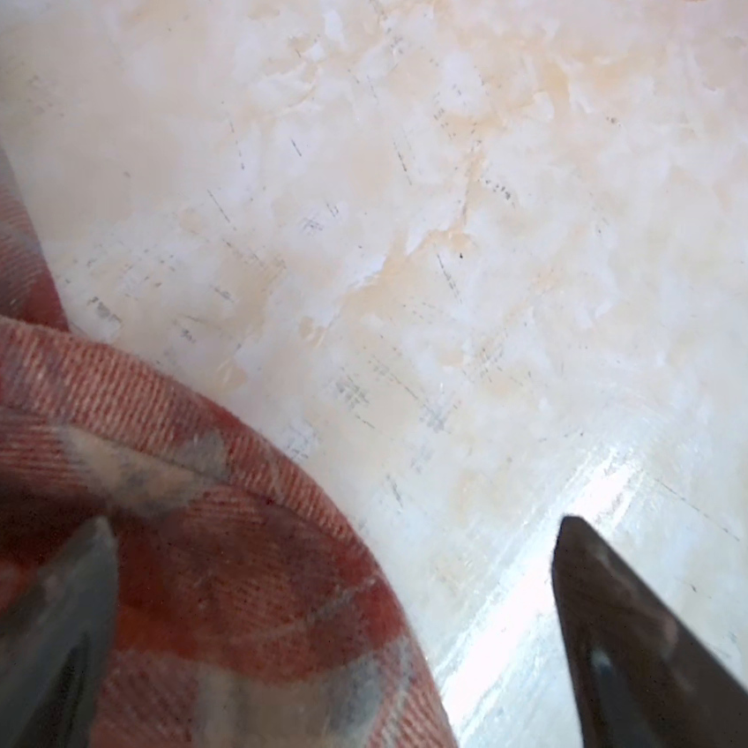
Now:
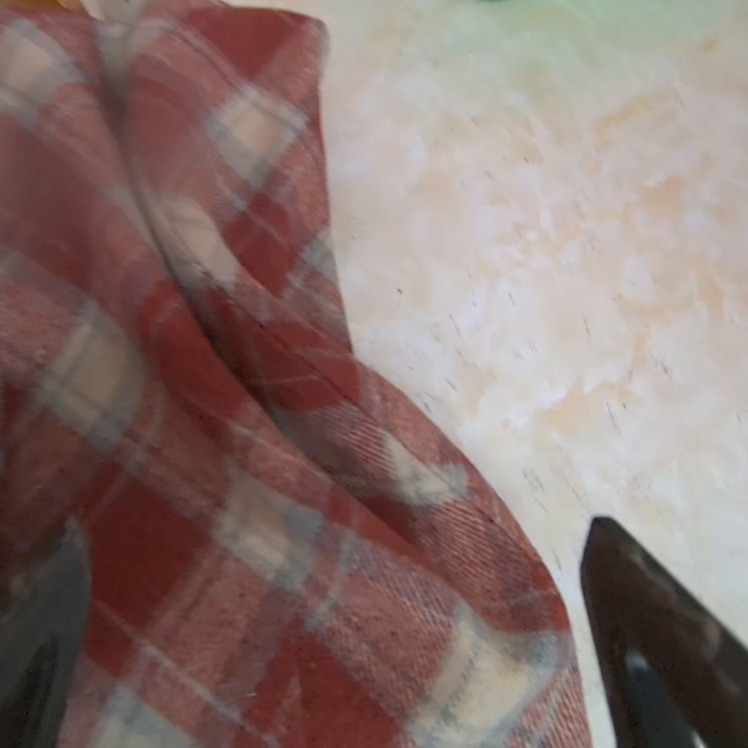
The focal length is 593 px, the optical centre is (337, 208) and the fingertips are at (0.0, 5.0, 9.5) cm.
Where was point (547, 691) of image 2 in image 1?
[376, 736]
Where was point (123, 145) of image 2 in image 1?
out of view
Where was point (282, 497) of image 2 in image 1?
out of view
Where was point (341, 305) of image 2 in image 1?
[25, 220]
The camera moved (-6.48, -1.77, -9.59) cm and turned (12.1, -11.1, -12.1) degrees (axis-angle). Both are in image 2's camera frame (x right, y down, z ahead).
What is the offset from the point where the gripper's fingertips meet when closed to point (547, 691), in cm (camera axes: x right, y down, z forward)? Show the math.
In image 1: (376, 736)
Lens distortion: small
Without the rotation = (376, 736) rotated by (-12.1, 11.1, 12.1) degrees = (359, 1038)
Shift in y = 1038 - 691 = 347 px
Pixels from centre = 1038 - 208 = 830 px
Depth = (focal length · move down - pixels from centre · move ahead) / shift = (593 · (-1.77) - 830 · (-9.59)) / 347 = (-1049.61 - (-7959.7)) / 347 = 6910.09 / 347 = 19.9 cm
Right of the camera ≈ 7.1 cm
Down from the camera ≈ 15.2 cm
Offset = (right, down, depth) - fingertips = (7.1, 15.2, 19.9) - (0.0, 5.0, 9.5) = (7.1, 10.2, 10.4) cm
Between the fingers? no
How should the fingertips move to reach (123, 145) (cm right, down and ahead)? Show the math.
In image 1: out of view, so can't triangulate
Estimated depth ≈ 26.1 cm
Right of the camera ≈ -9.4 cm
Down from the camera ≈ -2.6 cm
Offset = (right, down, depth) - fingertips = (-9.4, -2.6, 26.1) - (0.0, 5.0, 9.5) = (-9.4, -7.6, 16.6) cm
Between the fingers? no
